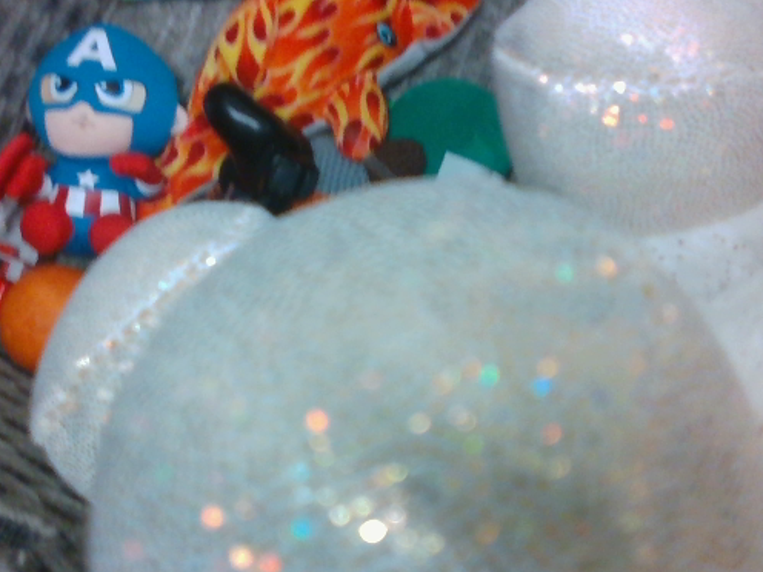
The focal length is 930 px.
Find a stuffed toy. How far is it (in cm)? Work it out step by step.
Pixel: (333, 28)
Edges: (221, 35), (374, 145)
Size in pixels = sqrt((374 - 221)^2 + (145 - 35)^2) = 188 px
True size ≈ 12.8 cm
Depth = focal length * true size / size in pixels = 930 * 12.8 / 188 = 63.3 cm
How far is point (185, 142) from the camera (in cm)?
67.1
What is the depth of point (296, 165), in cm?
61.3
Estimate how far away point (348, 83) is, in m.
0.638
